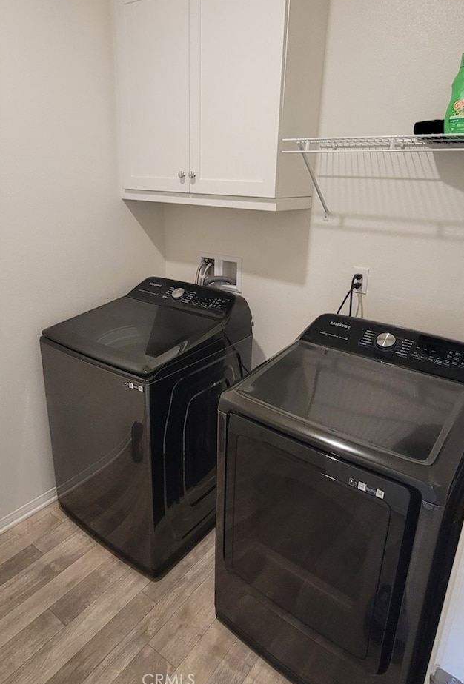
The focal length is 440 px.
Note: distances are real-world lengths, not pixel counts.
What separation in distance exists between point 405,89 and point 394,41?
0.52ft

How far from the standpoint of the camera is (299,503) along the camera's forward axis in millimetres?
1166

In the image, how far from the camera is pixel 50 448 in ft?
6.57

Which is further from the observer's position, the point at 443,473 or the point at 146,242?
the point at 146,242

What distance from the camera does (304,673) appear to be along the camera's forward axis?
4.37 ft

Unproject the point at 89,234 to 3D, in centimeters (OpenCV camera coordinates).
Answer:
(-62, -47, 192)

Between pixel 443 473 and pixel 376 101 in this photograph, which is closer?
pixel 443 473

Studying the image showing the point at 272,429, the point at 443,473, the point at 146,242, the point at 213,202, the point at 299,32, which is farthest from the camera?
the point at 146,242

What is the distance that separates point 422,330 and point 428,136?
2.27 feet

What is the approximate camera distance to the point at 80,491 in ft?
6.11

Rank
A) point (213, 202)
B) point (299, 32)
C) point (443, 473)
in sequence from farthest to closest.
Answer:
1. point (213, 202)
2. point (299, 32)
3. point (443, 473)

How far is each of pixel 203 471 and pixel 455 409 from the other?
1005 millimetres

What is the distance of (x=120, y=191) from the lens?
200 cm

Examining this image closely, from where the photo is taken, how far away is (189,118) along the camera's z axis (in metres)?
1.66

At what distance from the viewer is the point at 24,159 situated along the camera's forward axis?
1.61m

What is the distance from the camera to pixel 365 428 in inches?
43.7

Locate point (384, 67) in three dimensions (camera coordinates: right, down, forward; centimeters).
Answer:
(51, -93, 149)

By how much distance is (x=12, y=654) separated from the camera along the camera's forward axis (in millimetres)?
1440

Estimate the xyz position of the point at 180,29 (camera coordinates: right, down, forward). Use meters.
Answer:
(-0.18, -1.12, 1.58)

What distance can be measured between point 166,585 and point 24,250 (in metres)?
1.39

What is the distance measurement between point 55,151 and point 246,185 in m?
0.77

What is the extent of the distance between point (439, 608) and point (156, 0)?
2.15 meters

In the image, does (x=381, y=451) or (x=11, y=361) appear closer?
(x=381, y=451)
